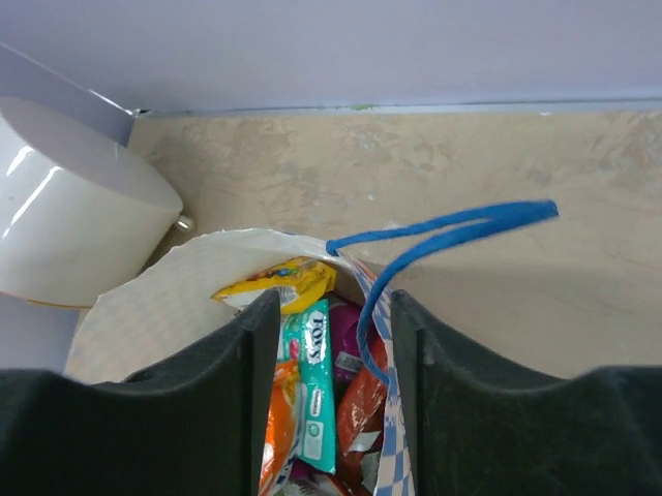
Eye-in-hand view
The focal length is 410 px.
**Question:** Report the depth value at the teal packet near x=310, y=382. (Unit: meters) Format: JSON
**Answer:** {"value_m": 0.339}

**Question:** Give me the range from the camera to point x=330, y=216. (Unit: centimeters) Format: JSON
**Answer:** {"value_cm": 51.3}

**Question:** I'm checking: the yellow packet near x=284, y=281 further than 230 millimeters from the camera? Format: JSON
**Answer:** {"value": true}

